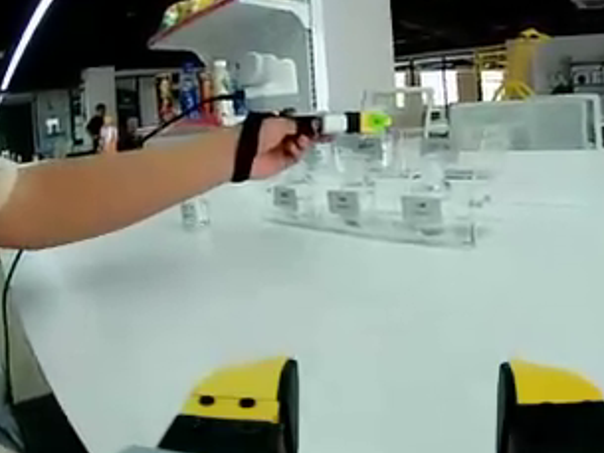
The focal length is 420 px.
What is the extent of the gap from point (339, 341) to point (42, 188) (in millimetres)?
322

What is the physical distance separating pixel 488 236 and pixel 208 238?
368 millimetres

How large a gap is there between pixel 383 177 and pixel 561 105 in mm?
886

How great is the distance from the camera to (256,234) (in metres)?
0.57

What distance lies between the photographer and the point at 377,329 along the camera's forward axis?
0.29m

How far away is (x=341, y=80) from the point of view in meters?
3.23

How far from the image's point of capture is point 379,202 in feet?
1.63

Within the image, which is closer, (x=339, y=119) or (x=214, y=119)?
(x=339, y=119)

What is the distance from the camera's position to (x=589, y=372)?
182mm

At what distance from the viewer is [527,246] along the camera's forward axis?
38.3 centimetres

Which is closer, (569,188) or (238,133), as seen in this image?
(238,133)

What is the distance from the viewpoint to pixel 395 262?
40.8 centimetres

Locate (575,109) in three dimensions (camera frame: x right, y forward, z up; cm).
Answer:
(78.9, 99.1, 32.9)

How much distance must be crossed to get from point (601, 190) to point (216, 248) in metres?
0.58

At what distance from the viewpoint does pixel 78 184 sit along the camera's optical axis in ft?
1.27

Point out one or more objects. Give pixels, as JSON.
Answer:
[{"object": "clear rack", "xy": [381, 206]}]

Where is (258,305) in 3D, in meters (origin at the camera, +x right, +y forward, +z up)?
(-0.039, 0.354, -0.068)

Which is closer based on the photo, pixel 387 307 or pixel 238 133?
pixel 387 307
